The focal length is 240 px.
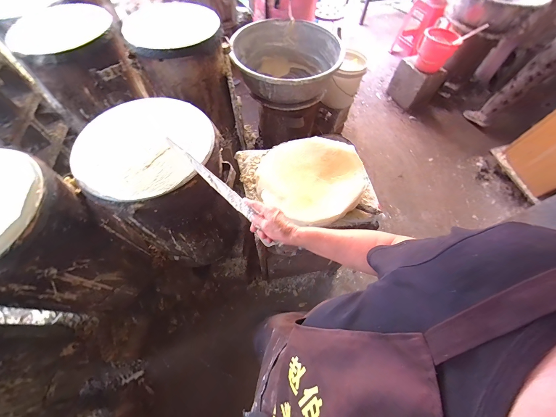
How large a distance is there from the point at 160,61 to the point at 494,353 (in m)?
1.17

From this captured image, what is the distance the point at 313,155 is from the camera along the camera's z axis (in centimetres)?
89.0

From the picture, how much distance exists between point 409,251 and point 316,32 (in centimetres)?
137.6

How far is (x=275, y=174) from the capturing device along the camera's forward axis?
845 mm

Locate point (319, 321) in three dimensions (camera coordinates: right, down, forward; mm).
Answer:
(54, 144, 305)

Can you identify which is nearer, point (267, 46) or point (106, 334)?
point (106, 334)

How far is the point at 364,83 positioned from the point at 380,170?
98.0 centimetres

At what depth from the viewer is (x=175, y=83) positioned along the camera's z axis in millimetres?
1001

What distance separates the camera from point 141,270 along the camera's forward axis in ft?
3.36

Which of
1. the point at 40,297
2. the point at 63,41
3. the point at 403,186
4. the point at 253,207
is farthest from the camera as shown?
the point at 403,186

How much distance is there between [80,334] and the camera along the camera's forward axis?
3.181 feet

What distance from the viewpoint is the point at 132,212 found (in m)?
0.61

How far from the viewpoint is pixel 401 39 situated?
7.354 ft

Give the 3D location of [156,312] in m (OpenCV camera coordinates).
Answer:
(-0.640, 0.545, 1.253)

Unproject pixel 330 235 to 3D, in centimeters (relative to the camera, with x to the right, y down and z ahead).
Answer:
(10.1, 5.2, 46.0)

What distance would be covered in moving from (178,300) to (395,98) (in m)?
2.29

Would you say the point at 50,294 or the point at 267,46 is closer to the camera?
the point at 50,294

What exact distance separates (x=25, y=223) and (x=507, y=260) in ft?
2.84

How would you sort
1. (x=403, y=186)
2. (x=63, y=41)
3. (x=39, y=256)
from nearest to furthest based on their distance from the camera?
(x=39, y=256)
(x=63, y=41)
(x=403, y=186)

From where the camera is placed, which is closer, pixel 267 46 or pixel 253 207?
pixel 253 207

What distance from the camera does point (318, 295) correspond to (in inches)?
55.35

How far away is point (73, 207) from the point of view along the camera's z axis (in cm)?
69.1

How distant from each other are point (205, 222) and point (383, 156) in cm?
145.8
